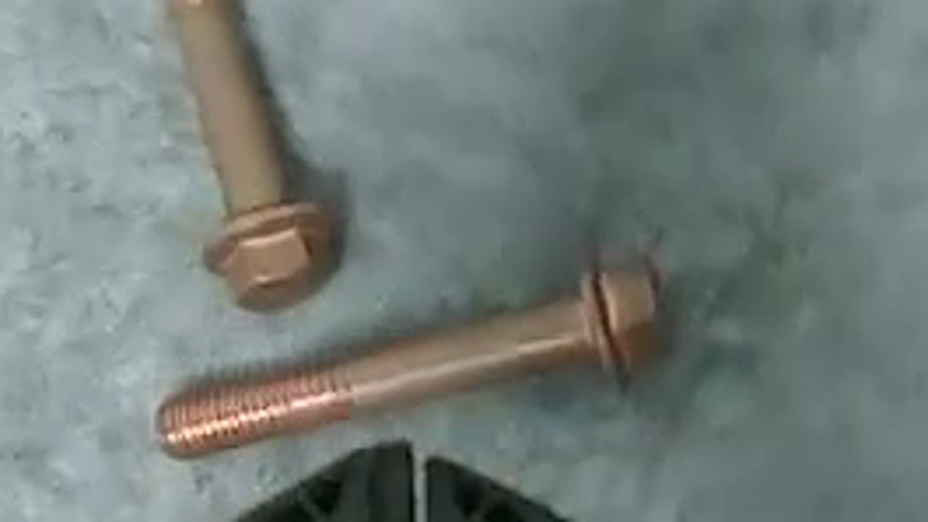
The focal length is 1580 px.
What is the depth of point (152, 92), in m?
0.246
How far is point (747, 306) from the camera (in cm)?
22.6
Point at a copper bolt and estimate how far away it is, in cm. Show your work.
Position in the image: (607, 327)
Edge pixels: (161, 404), (661, 314)
Apparent span = sqrt((661 - 161)**2 + (404 - 314)**2) = 508 px
Actual span ~ 7.4 cm
Distance = focal length * actual span / apparent span = 1580 * 7.4 / 508 = 23.0 cm
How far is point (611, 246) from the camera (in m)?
0.231
